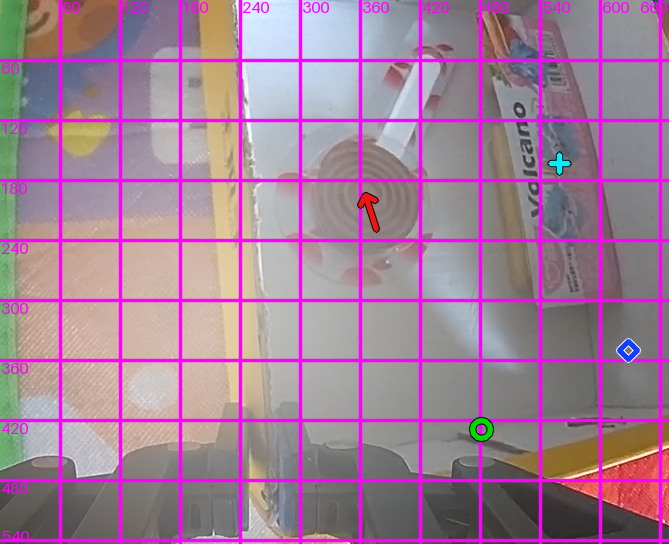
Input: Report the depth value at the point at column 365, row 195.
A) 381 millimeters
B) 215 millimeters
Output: B) 215 millimeters
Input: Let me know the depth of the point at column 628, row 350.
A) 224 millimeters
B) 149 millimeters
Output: A) 224 millimeters
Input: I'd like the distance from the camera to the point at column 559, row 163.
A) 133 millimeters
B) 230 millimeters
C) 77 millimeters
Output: B) 230 millimeters
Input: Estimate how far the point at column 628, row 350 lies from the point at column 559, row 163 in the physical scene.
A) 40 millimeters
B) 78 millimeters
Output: B) 78 millimeters
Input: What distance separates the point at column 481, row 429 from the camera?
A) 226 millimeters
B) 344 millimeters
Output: A) 226 millimeters
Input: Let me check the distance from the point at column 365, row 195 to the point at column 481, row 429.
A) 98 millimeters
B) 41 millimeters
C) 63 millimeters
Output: A) 98 millimeters
